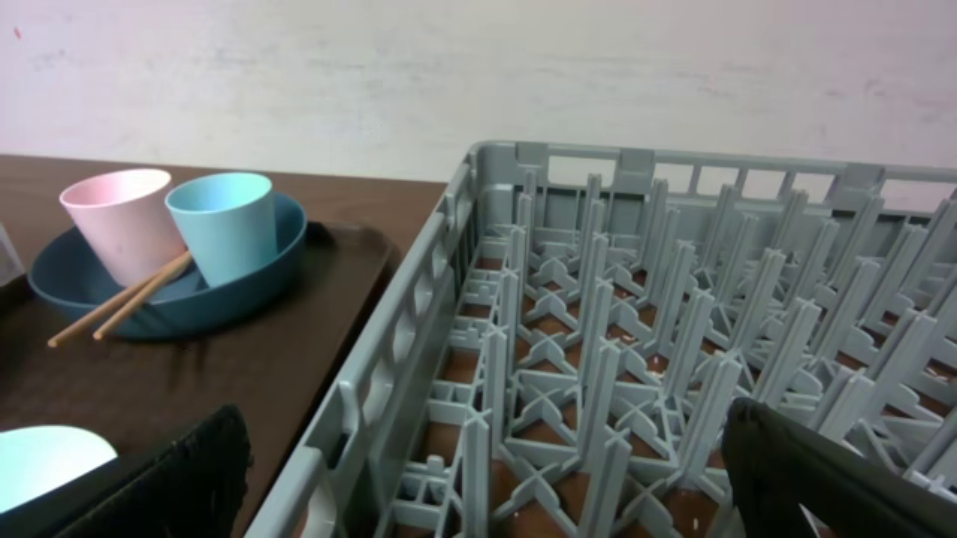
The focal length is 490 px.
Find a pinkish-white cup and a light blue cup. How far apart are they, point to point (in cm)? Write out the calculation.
Pinkish-white cup: at (100, 201), depth ~ 38.6 cm
Light blue cup: at (217, 233), depth ~ 35.3 cm
Difference across the image ~ 11.6 cm
Depth difference = 38.6 - 35.3 = 3.3 cm
Straight-line distance = sqrt(difference across the image**2 + depth difference**2) = sqrt(11.6**2 + 3.3**2) = 12.1 cm
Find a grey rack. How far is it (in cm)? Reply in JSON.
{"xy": [633, 301], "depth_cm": 39.1}
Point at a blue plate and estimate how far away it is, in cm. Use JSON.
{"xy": [190, 307], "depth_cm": 33.6}
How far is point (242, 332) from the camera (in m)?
0.367
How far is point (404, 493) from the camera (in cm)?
24.6
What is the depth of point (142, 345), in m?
0.352
